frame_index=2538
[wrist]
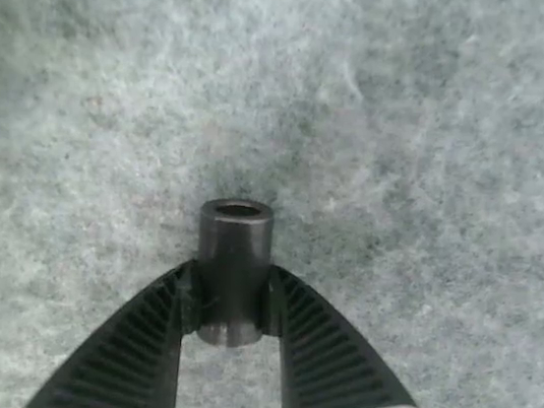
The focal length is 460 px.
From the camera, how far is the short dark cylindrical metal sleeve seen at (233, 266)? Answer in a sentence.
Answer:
The depth at the short dark cylindrical metal sleeve seen at (233, 266) is 11.2 centimeters.
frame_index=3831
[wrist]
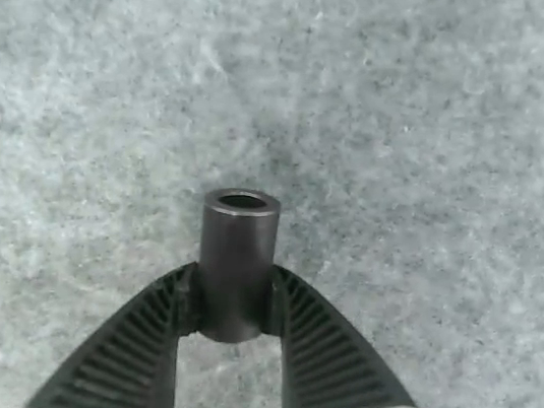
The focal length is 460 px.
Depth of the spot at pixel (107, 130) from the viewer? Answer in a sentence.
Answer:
The image puts the spot at pixel (107, 130) at a depth of 13.4 centimeters.
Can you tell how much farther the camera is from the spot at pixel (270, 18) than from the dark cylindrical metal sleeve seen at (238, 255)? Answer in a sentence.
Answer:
Relative to the dark cylindrical metal sleeve seen at (238, 255), the spot at pixel (270, 18) is further back by 2.0 centimeters.
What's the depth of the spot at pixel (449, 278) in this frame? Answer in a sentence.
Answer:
The range from the camera to the spot at pixel (449, 278) is 14.6 centimeters.
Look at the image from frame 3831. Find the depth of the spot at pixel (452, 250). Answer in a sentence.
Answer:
The spot at pixel (452, 250) lies at roughly 14.5 centimeters from the camera.
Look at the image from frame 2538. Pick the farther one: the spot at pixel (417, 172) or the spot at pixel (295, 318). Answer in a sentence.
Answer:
Of the spot at pixel (417, 172) and the spot at pixel (295, 318), the one with the larger depth is the spot at pixel (417, 172).
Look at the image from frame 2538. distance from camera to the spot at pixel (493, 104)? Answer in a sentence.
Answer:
The distance between the camera and the spot at pixel (493, 104) comes out to 12.2 centimeters.
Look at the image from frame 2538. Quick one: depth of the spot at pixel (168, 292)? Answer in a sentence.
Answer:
The distance between the lens and the spot at pixel (168, 292) is 10.9 centimeters.
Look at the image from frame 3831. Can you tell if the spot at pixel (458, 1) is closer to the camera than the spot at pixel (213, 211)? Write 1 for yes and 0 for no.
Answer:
0
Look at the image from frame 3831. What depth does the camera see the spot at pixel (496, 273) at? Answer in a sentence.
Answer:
The distance between the lens and the spot at pixel (496, 273) is 14.7 centimeters.
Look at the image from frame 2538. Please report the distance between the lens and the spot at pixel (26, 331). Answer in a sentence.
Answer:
Seen from the camera, the spot at pixel (26, 331) lies at a depth of 13.2 centimeters.
